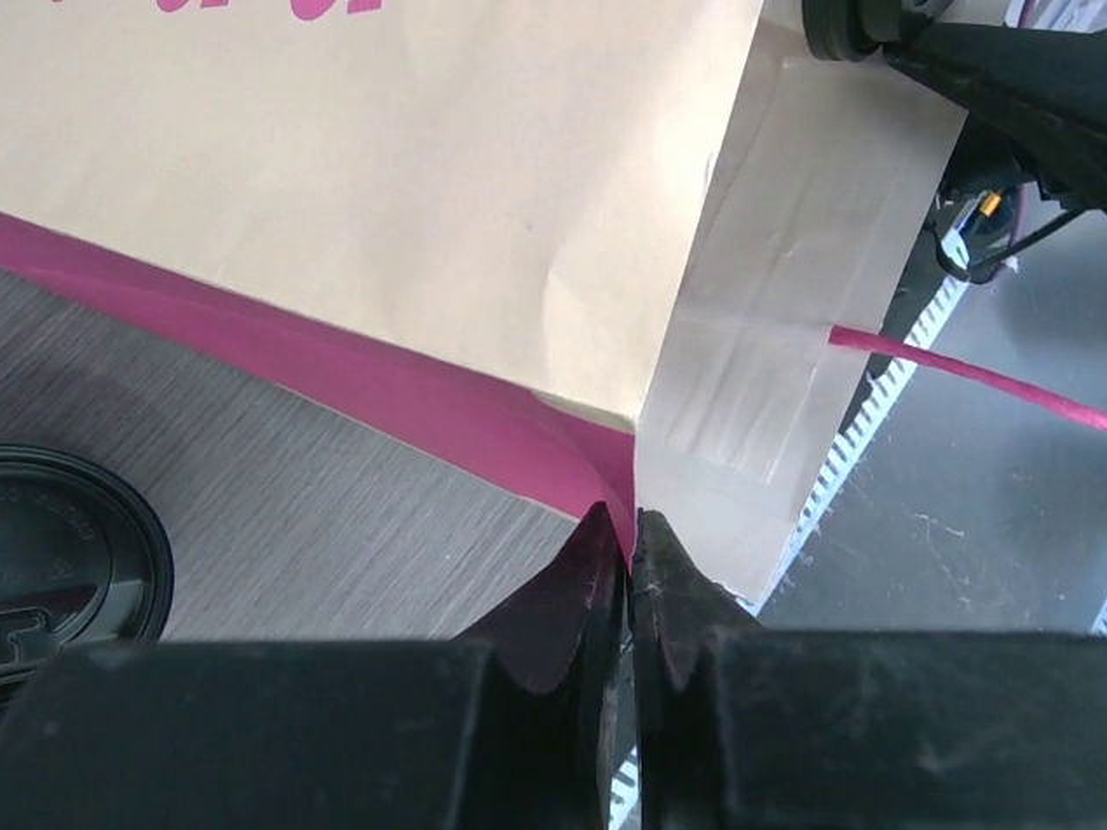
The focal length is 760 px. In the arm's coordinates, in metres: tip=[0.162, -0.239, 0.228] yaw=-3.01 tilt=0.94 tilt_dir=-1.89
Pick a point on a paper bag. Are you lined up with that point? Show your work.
Paper bag: pixel (412, 190)
Spot straight below the gripper: (383, 439)
Gap right in the image: about -0.047 m (measured in the arm's xy plane; from this camera angle, the point appears right of the landing spot)
Gap up in the image: about 0.053 m
Image right, in the arm's axes = (cos(yaw), sin(yaw)) = (cos(-3.01), sin(-3.01)) = (-0.991, -0.131)
Image up, in the arm's axes = (-sin(yaw), cos(yaw)) = (0.131, -0.991)
Move = gap right * image right + gap up * image up = -0.047 * (-0.991, -0.131) + 0.053 * (0.131, -0.991) = (0.054, -0.046) m
New position = tip + move = (0.162, -0.239) + (0.054, -0.046) = (0.216, -0.285) m
Distance to move = sqrt(0.054^2 + (-0.046)^2) = 0.071 m
Lined up (within 0.02 m)? 0.071 >= 0.02, so no
